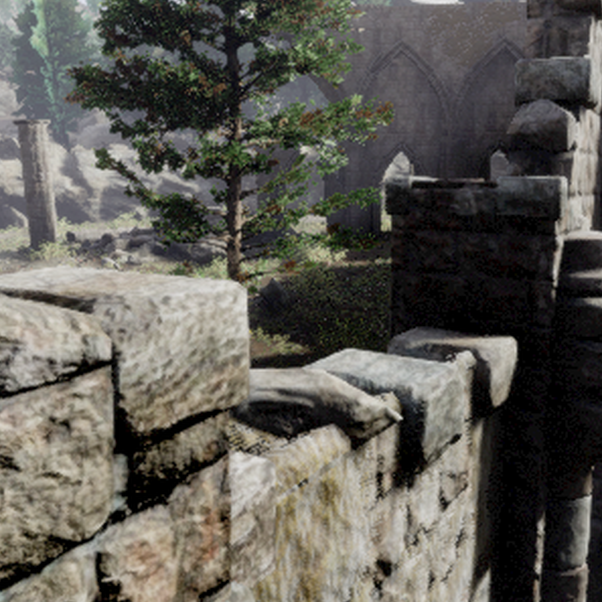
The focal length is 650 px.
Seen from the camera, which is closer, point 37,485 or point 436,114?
point 37,485

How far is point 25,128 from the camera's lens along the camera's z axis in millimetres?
24212

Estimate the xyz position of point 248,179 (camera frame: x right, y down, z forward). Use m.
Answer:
(-3.10, -7.24, 39.00)

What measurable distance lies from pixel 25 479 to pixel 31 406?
0.40 feet

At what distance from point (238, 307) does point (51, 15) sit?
150 ft

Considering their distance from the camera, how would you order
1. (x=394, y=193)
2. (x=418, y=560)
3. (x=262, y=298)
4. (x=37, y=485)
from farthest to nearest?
(x=262, y=298)
(x=394, y=193)
(x=418, y=560)
(x=37, y=485)

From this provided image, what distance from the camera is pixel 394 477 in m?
3.23

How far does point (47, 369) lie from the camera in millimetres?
1110

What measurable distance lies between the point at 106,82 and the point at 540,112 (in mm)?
9122

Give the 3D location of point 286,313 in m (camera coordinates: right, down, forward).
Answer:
(-0.40, 0.38, 19.37)

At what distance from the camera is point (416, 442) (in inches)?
127

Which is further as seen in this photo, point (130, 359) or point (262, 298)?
point (262, 298)

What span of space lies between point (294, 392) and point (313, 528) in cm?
55

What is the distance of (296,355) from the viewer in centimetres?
1683

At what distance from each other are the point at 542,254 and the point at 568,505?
7.02ft

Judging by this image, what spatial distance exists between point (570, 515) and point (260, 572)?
158 inches

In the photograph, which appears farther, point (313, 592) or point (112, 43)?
point (112, 43)

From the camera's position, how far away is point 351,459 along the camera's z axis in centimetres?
280

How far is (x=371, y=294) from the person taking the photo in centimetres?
2100

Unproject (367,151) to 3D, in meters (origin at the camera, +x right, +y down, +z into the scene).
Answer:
(2.78, -6.14, 26.63)

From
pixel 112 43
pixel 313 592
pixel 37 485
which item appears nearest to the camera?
pixel 37 485

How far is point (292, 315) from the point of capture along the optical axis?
19374mm

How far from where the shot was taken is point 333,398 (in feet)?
9.10
